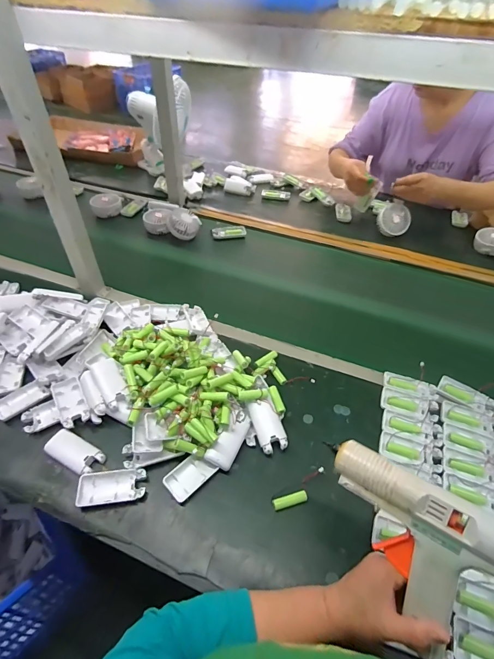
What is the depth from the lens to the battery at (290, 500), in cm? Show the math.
Edges: (273, 506), (307, 495)
Real span across the view ≈ 5.2 cm
Span in the image = √((307 - 273)² + (506 - 495)²) = 36 px
Focal length ≈ 360 px
Distance = focal length · real span / span in the image = 360 · 5.2 / 36 = 52.0 cm
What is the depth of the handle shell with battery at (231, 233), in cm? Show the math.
Edges: (211, 234), (246, 231)
Real span across the view ≈ 10.3 cm
Span in the image = √((246 - 211)² + (234 - 231)²) = 35 px
Distance = focal length · real span / span in the image = 360 · 10.3 / 35 = 105.9 cm
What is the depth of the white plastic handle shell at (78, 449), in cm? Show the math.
Edges: (56, 433), (102, 464)
Real span across the view ≈ 8.8 cm
Span in the image = √((102 - 56)² + (464 - 433)²) = 55 px
Distance = focal length · real span / span in the image = 360 · 8.8 / 55 = 57.6 cm
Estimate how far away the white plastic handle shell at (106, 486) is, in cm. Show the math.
Edges: (75, 497), (145, 488)
Real span across the view ≈ 10.5 cm
Span in the image = √((145 - 75)² + (497 - 488)²) = 71 px
Distance = focal length · real span / span in the image = 360 · 10.5 / 71 = 53.2 cm
